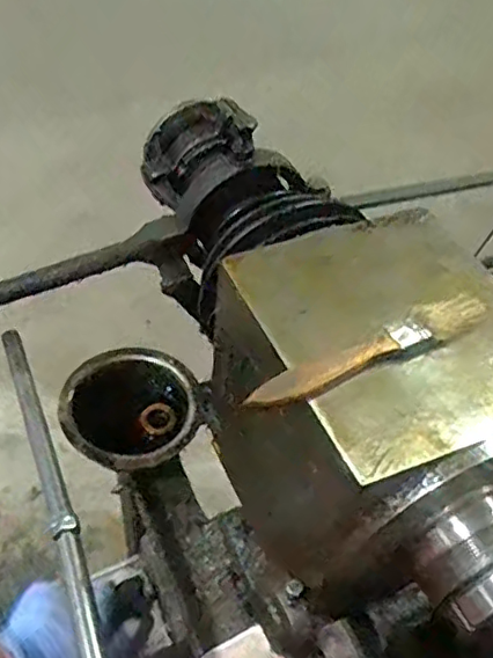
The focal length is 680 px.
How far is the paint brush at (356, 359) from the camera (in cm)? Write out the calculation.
Edge pixels: (244, 406), (482, 301)
Physical span across the line of sight ≈ 14.1 cm
Span in pixels = √((482 - 244)² + (406 - 301)²) = 260 px
Depth = focal length × physical span / span in pixels = 680 × 14.1 / 260 = 36.9 cm
